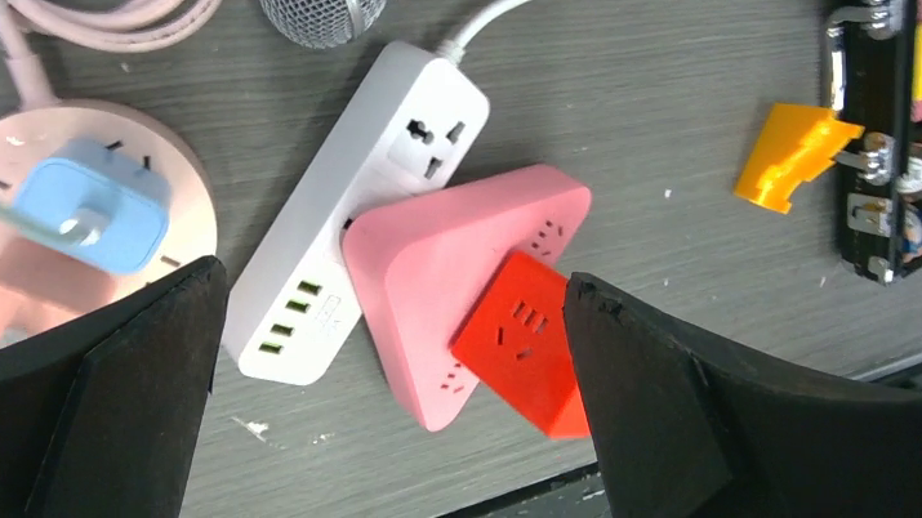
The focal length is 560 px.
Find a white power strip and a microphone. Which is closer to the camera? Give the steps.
White power strip: at (414, 117), depth: about 23.2 cm
Microphone: at (323, 14), depth: about 20.7 cm
Depths: 20.7 < 23.2
Answer: microphone
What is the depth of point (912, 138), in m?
0.37
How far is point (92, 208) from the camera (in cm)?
17.1
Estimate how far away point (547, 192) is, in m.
0.27
